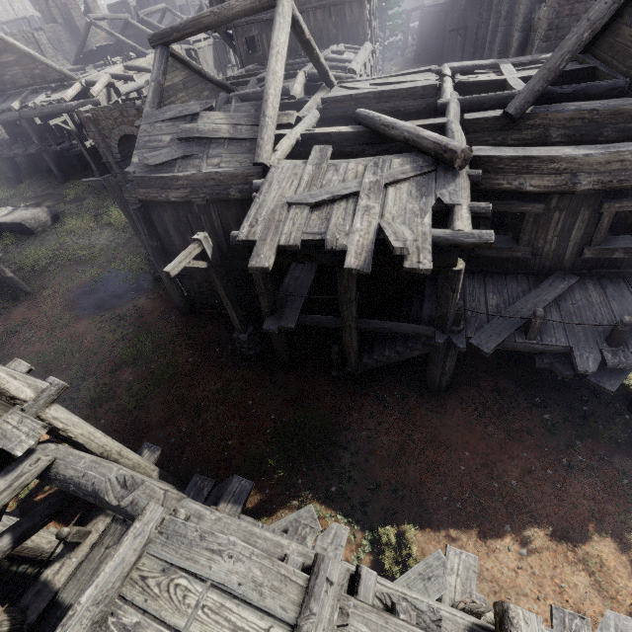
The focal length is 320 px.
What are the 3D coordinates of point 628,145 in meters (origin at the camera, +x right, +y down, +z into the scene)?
(6.16, -3.36, 6.23)

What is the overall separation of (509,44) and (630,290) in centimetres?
2036

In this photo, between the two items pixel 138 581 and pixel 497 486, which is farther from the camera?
pixel 497 486

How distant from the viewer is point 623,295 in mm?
7480

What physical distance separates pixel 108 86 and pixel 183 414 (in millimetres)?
25177

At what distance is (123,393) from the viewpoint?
426 inches

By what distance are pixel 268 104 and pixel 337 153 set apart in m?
2.45

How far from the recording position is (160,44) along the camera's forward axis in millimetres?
10828

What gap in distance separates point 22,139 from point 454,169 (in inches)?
1391

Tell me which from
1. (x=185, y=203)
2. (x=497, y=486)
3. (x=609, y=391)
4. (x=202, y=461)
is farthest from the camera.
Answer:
(x=185, y=203)

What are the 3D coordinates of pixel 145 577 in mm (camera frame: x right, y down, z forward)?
(-1880, 2883, 3488)

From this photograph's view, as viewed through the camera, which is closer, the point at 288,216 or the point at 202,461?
the point at 288,216

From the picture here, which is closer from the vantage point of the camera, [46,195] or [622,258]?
[622,258]

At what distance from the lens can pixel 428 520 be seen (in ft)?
23.6

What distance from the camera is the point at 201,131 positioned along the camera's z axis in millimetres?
9047

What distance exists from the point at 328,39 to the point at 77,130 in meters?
18.8

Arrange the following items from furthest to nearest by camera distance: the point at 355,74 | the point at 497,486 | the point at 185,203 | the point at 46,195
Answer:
the point at 46,195, the point at 355,74, the point at 185,203, the point at 497,486

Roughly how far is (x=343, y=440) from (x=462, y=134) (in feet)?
27.3

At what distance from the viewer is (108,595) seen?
130 inches

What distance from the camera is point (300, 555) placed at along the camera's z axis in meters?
3.81

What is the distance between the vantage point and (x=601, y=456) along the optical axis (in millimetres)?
7371

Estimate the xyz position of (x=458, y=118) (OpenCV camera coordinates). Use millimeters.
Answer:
(3951, -5455, 8750)

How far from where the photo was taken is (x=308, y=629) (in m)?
2.96
